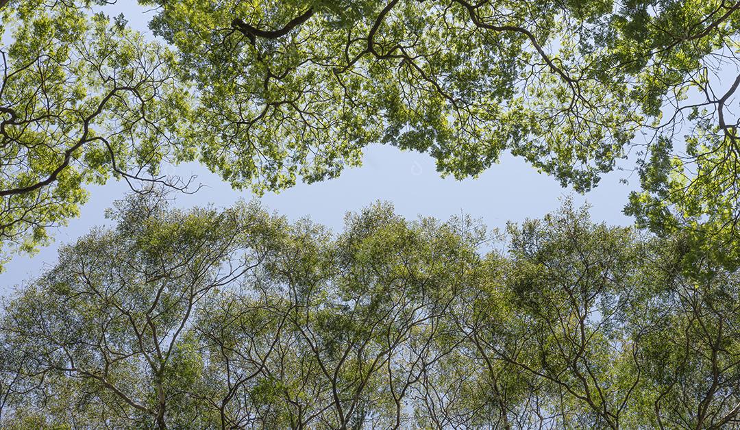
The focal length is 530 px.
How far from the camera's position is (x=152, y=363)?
48.8 ft

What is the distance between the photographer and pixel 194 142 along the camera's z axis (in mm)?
11516

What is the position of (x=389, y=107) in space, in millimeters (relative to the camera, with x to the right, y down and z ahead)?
(399, -2193, 10797)

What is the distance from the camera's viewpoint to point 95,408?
55.0ft

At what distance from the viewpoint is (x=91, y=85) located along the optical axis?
11.4 meters

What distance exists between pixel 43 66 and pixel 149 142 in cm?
249

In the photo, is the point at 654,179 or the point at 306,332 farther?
the point at 306,332

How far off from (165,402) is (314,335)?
4333 mm

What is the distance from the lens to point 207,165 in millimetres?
11531

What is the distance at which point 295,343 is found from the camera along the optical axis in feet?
53.8

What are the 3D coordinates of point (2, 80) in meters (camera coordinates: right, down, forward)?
(-7.84, -2.87, 11.26)

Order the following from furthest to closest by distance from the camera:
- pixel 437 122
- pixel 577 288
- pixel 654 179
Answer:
pixel 577 288, pixel 437 122, pixel 654 179

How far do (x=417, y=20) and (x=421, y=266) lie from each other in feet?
21.6

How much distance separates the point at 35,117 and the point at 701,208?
13.2m

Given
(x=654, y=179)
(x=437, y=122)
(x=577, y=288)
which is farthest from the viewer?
(x=577, y=288)

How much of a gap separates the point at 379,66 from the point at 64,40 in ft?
20.4

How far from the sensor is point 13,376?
52.7 feet

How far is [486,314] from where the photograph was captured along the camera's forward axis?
14.6 meters

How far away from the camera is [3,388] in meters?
16.0

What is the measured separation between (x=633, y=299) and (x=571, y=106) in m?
6.52

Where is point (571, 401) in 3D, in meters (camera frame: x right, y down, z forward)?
(5.88, 5.46, 15.44)

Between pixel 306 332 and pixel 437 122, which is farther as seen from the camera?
pixel 306 332

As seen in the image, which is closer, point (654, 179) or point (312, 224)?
point (654, 179)
